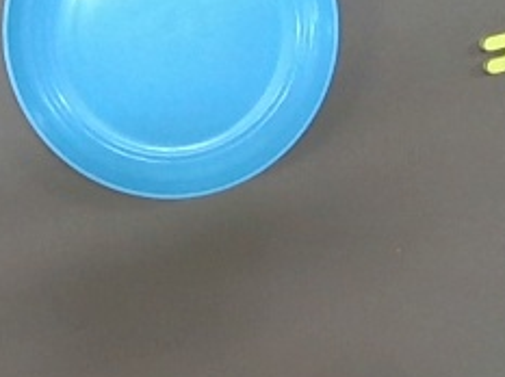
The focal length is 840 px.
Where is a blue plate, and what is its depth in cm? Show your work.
Location: (172, 14)
Edges: (3, 30), (337, 30)
Size in pixels = 337 - 3 = 334 px
Actual size ~ 19.7 cm
Depth = focal length * actual size / size in pixels = 840 * 19.7 / 334 = 49.5 cm
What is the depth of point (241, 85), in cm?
52.0
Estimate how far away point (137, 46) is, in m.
0.512
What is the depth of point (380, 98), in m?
0.533
